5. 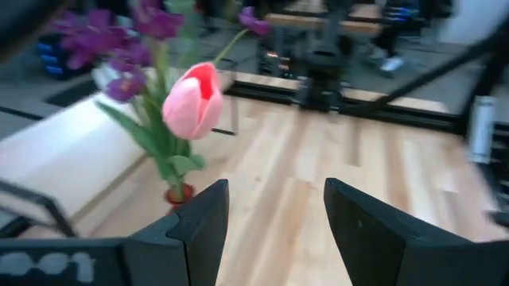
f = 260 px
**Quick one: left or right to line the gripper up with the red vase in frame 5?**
left

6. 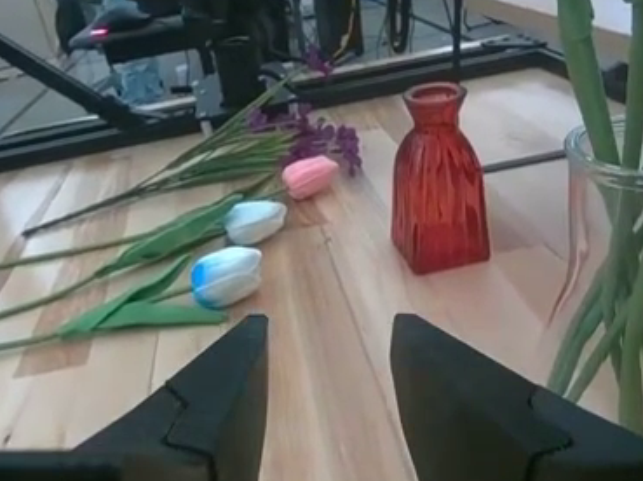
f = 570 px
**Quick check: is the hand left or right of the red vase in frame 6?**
left

